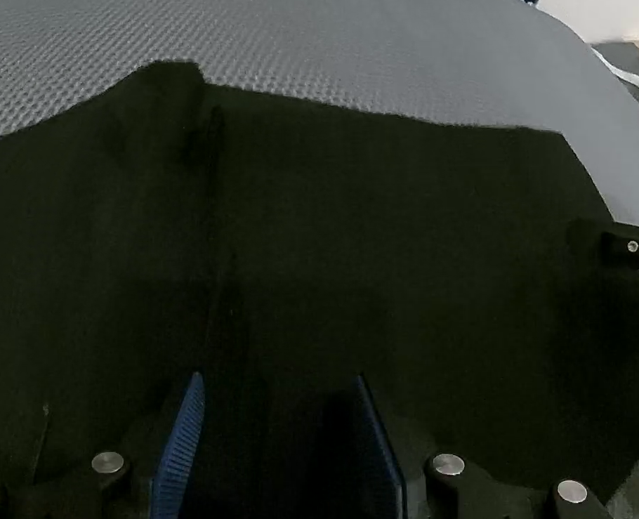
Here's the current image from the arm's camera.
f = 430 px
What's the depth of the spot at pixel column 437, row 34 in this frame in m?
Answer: about 0.325 meters
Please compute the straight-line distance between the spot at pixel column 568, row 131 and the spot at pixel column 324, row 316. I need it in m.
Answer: about 0.312 meters
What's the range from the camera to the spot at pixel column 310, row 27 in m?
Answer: about 0.261 meters
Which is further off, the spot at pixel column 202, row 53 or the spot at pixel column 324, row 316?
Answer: the spot at pixel column 202, row 53
